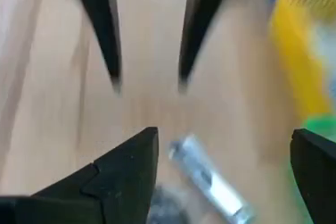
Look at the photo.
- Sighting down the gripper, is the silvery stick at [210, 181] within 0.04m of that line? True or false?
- false
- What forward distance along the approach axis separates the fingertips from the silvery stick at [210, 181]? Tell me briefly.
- The silvery stick at [210, 181]: 0.082m.
